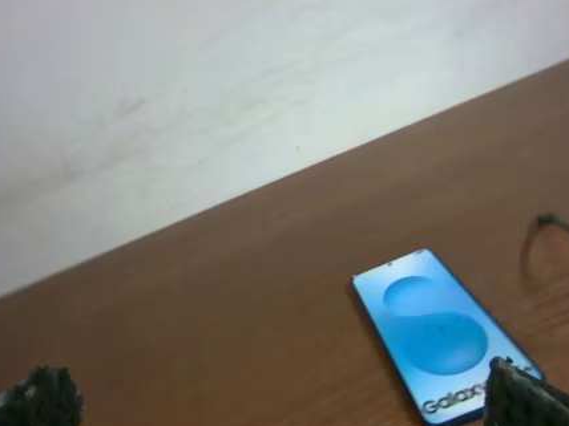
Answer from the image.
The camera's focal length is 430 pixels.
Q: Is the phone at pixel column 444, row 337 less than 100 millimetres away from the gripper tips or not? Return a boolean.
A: False
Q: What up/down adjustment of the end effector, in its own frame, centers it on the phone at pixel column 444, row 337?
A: Down: 121 millimetres
